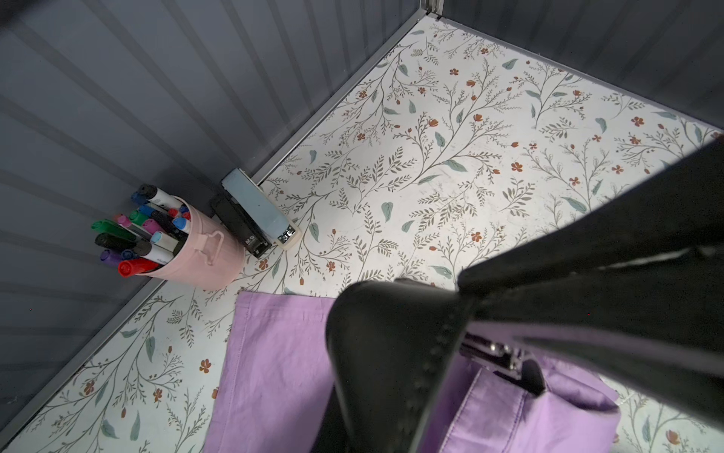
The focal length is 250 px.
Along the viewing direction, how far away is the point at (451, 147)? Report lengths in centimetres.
I'd estimate 42.2 cm.
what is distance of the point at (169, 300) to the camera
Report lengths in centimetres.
Around 38.8 cm.
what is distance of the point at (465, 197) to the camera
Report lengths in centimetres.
Its depth is about 38.7 cm.
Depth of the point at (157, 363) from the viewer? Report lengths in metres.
The camera is 0.359 m from the point at (157, 363).
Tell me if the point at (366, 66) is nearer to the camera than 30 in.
yes
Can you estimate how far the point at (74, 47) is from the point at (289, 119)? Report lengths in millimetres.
They're about 271 mm apart.
